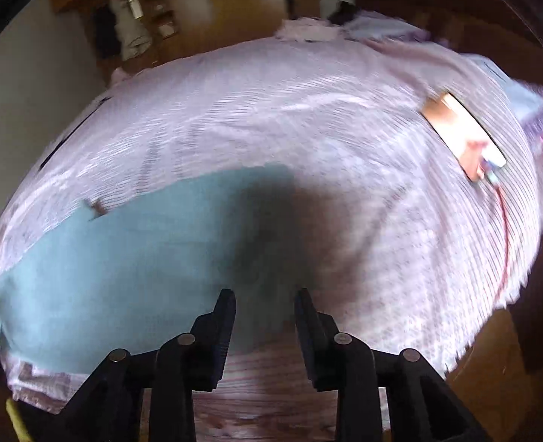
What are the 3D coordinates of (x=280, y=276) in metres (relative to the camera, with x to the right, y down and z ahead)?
(0.007, 0.042, 0.170)

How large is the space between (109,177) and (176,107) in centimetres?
21.7

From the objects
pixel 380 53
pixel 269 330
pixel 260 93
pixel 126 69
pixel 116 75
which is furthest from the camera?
pixel 126 69

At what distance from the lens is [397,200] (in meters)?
0.201

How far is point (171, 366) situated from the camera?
0.187 feet

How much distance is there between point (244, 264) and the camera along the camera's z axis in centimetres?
17.9

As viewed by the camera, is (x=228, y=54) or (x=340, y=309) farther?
(x=228, y=54)

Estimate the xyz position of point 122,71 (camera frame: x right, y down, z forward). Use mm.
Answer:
(-1057, -1098, 1137)

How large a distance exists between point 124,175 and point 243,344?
296 millimetres

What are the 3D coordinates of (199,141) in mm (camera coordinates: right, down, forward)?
(-102, -114, 306)

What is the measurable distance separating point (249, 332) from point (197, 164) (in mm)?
208

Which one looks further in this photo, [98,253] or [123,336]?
[98,253]

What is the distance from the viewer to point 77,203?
27.3 cm

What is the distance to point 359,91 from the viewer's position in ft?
1.144

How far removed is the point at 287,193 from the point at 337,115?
0.166 m

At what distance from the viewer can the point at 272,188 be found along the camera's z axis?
21.4 centimetres

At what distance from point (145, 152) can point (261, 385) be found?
358 millimetres

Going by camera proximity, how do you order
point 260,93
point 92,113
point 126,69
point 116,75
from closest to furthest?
point 260,93, point 92,113, point 116,75, point 126,69

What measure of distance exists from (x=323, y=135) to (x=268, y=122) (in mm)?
91

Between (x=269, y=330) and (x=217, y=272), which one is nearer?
(x=269, y=330)

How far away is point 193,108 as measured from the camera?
15.48 inches

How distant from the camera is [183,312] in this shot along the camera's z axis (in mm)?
163

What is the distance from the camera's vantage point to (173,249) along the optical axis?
0.645 feet
